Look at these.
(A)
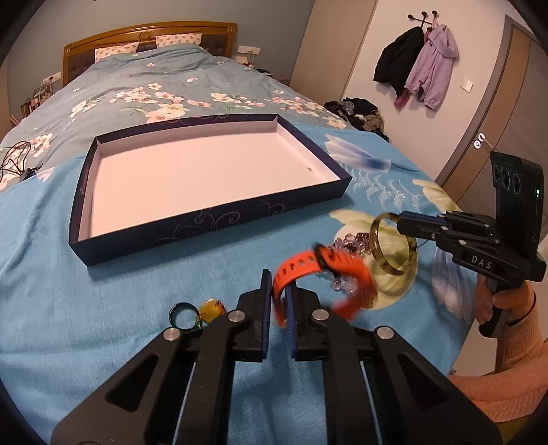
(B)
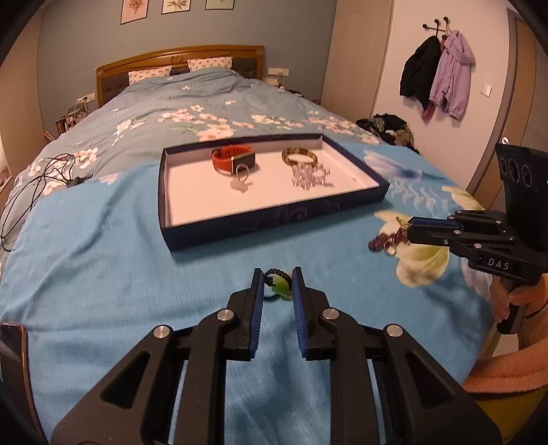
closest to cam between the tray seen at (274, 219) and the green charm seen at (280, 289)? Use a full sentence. Of the tray seen at (274, 219) and the green charm seen at (280, 289), the one in front from the camera's view is the green charm.
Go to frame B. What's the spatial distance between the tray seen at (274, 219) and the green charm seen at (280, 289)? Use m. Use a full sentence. The tray seen at (274, 219) and the green charm seen at (280, 289) sit about 0.093 metres from each other.
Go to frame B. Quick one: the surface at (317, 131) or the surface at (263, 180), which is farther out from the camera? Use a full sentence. Between the surface at (263, 180) and the surface at (317, 131), the greater distance from the camera belongs to the surface at (317, 131).
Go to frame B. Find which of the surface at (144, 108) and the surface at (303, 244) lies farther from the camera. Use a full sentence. For the surface at (144, 108) versus the surface at (303, 244), the deeper object is the surface at (144, 108).
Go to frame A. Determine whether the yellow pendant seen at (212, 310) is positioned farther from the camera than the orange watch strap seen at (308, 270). yes
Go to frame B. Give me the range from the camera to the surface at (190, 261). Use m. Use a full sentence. The scene depth at the surface at (190, 261) is 0.183 metres.
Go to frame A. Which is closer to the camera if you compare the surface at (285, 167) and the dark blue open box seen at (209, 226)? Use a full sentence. Looking at the surface at (285, 167) and the dark blue open box seen at (209, 226), what sits nearer the lens is the dark blue open box seen at (209, 226).
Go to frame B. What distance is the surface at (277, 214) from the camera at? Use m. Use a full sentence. In camera coordinates, the surface at (277, 214) has a depth of 0.214 metres.
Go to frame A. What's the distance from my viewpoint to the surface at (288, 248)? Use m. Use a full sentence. The distance from the camera to the surface at (288, 248) is 0.191 metres.
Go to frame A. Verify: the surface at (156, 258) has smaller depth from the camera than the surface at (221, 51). yes
